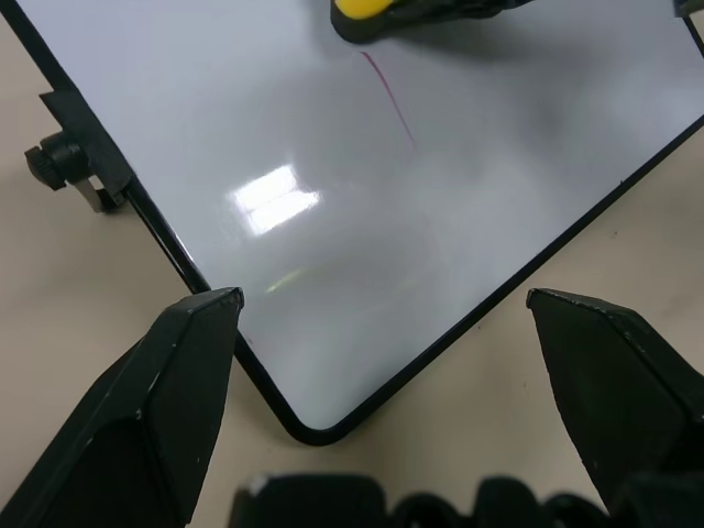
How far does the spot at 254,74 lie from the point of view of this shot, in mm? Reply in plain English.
It's 141 mm away.
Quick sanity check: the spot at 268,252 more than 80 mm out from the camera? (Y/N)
Y
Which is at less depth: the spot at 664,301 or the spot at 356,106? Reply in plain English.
The spot at 356,106 is closer to the camera.
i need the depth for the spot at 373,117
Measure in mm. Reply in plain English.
Around 154 mm.
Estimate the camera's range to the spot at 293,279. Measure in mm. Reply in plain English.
Approximately 137 mm.
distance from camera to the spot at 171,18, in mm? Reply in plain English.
133 mm, roughly.
